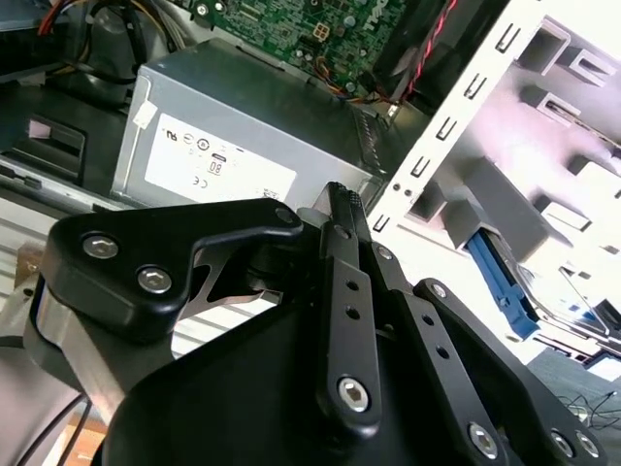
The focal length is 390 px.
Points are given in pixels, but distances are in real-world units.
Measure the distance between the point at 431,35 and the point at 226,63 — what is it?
15.1 centimetres

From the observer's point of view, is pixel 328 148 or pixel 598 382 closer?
pixel 328 148

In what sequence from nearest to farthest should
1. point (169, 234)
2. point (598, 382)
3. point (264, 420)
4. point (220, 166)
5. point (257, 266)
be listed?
point (264, 420) → point (169, 234) → point (257, 266) → point (220, 166) → point (598, 382)

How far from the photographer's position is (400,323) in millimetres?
93

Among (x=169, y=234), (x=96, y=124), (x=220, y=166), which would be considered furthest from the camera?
(x=96, y=124)

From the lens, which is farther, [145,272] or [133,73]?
[133,73]

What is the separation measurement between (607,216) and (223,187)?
1.289ft

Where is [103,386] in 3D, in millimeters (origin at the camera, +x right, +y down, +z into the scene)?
(-36, 27, 67)

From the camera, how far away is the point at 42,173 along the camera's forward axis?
0.213 meters

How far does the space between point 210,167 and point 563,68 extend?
30.1cm

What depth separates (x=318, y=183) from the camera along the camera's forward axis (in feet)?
0.711

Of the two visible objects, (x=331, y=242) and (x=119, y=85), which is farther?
(x=119, y=85)

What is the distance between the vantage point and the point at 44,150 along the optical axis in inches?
8.44

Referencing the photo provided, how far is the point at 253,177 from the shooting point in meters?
0.217

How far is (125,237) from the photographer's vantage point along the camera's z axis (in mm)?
79

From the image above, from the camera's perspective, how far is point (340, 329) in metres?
0.076

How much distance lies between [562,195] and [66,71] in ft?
1.545

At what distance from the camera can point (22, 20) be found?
0.854ft

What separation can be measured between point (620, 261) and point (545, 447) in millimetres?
466

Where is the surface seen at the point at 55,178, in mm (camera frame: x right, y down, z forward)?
(-144, -30, 216)

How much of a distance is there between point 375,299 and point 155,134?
0.157 m

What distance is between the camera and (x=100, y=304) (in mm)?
68

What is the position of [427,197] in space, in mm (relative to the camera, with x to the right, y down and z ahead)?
(112, -31, 363)
